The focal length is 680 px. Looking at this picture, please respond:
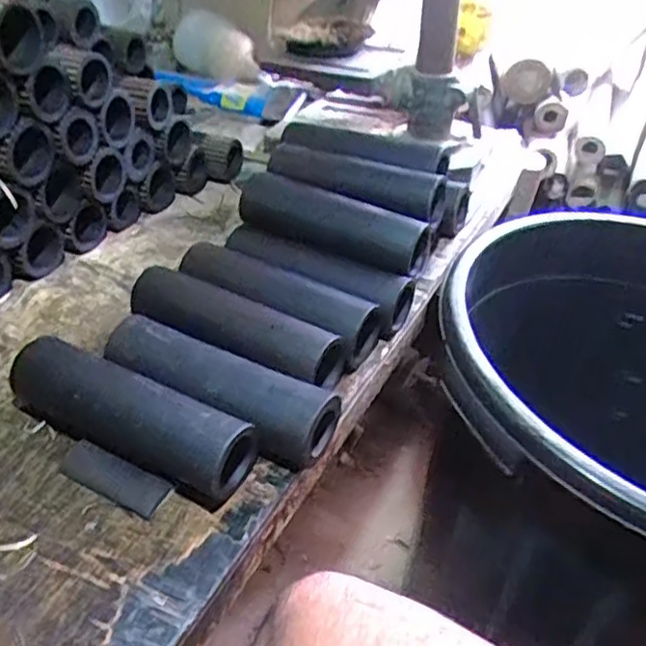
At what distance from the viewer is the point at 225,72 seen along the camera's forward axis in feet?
3.441

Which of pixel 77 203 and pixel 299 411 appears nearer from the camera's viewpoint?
pixel 299 411

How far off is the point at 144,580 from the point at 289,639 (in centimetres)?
9.7

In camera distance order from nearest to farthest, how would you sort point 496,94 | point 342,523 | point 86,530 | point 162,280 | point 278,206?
point 86,530 → point 162,280 → point 278,206 → point 342,523 → point 496,94

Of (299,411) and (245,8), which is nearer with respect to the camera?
(299,411)

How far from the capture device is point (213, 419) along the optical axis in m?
0.444

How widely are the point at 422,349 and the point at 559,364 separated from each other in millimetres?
235

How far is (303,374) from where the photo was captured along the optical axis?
0.501 meters

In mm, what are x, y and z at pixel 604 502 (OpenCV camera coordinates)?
(203, 130, 490)

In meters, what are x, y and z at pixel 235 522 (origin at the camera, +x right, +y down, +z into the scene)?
(-0.057, 0.130, 0.444)

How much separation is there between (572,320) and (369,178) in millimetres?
398

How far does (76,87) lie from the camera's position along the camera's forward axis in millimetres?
598

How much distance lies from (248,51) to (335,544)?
0.756 metres

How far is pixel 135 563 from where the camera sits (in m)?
0.414

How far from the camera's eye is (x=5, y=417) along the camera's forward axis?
0.499 m

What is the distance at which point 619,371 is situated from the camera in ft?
3.000

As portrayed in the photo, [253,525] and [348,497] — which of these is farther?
[348,497]

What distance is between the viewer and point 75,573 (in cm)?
40.5

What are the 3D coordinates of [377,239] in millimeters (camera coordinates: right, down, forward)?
(48, -74, 600)

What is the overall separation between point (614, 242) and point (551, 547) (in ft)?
1.493

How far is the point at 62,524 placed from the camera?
0.430 m

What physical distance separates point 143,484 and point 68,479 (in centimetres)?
5.1

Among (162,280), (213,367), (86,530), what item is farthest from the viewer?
(162,280)
